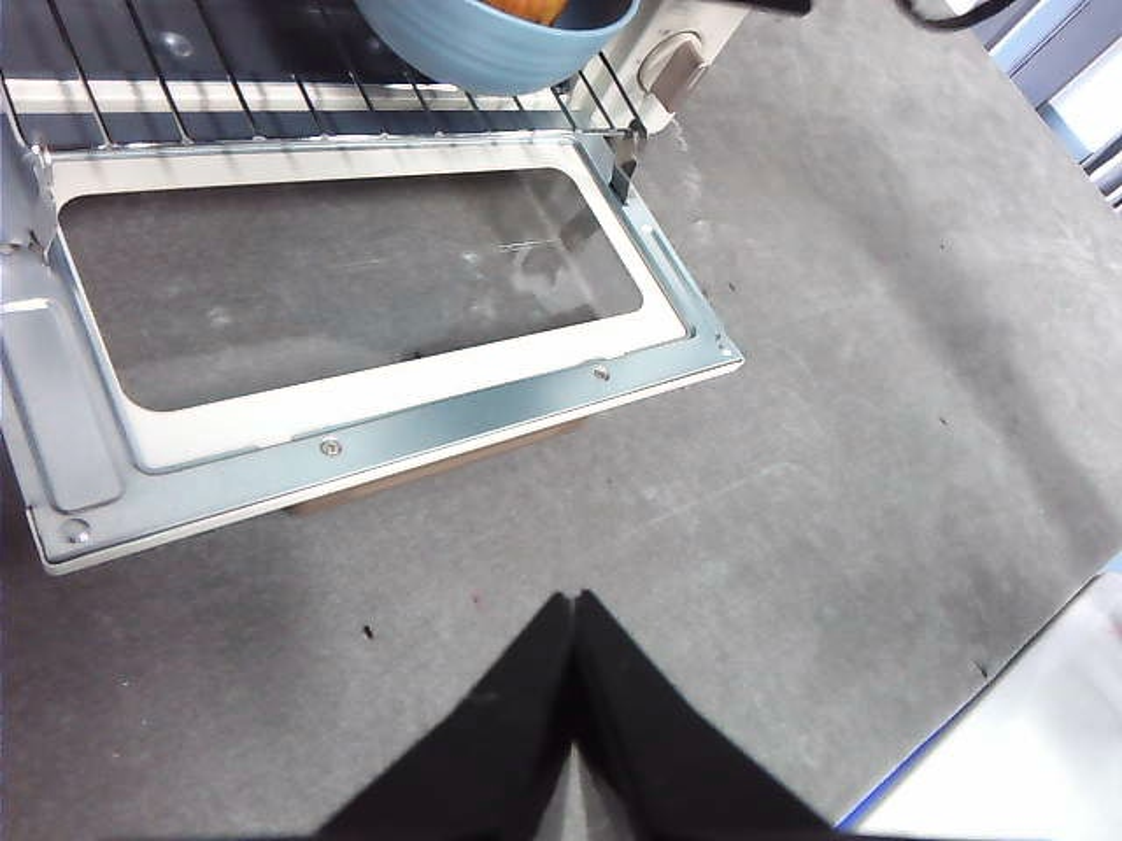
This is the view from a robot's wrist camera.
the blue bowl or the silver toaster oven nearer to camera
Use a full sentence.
Comparing how far the blue bowl and the silver toaster oven are from the camera, the nearer is the blue bowl.
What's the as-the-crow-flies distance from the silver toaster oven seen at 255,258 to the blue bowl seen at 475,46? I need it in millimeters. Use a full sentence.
The estimated distance from the blue bowl seen at 475,46 to the silver toaster oven seen at 255,258 is 134 mm.
